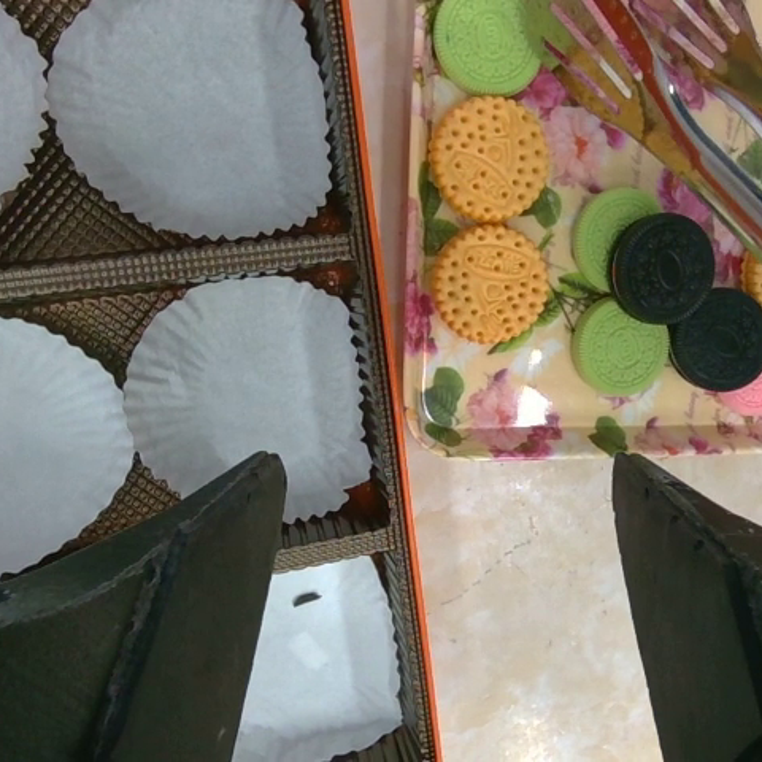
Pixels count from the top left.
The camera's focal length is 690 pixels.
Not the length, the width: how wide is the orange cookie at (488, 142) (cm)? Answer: Just about 4.8 cm.
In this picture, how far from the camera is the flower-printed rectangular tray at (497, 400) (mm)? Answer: That's 298 mm.
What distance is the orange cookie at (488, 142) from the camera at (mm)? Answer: 267 mm or so.
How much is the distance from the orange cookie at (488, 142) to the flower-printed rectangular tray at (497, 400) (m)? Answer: Approximately 0.106 m.
